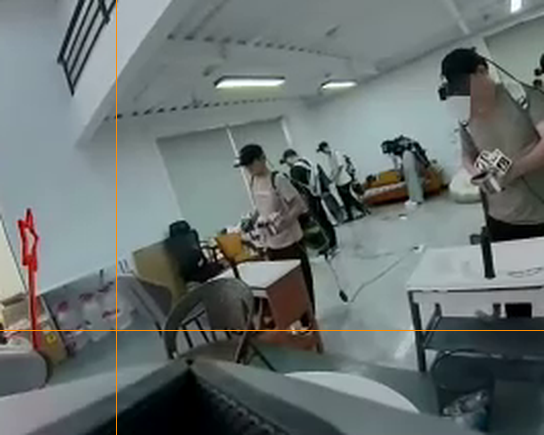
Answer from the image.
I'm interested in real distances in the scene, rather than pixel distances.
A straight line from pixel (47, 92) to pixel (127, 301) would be 3.00 m long.
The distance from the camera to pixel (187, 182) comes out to 4.74 m.
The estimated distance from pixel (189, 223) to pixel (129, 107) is 1.97 m.
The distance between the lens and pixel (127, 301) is 3.23 m.
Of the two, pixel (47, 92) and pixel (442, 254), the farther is pixel (47, 92).
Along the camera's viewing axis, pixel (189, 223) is 4.69 m out.
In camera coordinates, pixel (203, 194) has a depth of 4.93 m.
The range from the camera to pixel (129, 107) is 3.78 m.
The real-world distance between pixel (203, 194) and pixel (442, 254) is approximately 3.98 m.
